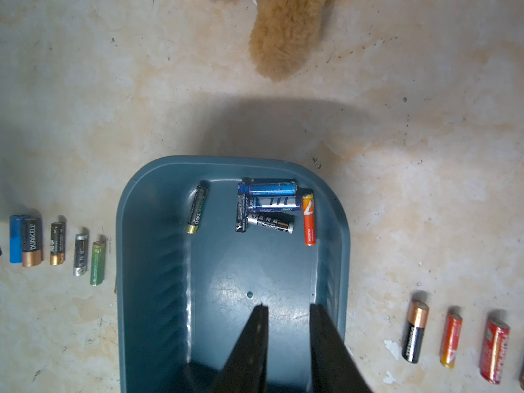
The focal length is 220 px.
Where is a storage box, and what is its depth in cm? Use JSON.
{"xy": [148, 238], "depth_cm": 17.8}
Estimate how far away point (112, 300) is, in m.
0.24
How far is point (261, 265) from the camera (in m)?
0.21
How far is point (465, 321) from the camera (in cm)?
19.5
